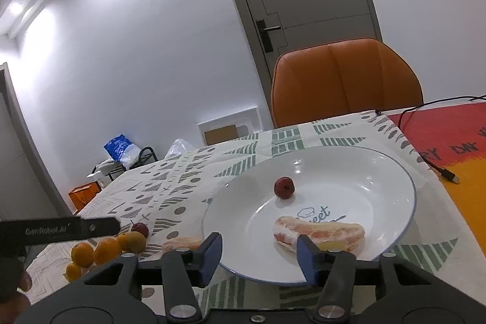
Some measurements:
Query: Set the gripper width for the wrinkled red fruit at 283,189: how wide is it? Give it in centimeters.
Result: Probably around 2.5cm.
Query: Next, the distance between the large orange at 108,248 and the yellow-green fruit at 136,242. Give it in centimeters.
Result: It comes to 4.0cm.
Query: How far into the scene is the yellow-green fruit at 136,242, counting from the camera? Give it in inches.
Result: It's roughly 11.6in from the lens.
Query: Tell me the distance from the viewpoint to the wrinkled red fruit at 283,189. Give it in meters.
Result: About 0.298m.
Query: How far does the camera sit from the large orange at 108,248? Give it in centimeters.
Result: Approximately 27.4cm.
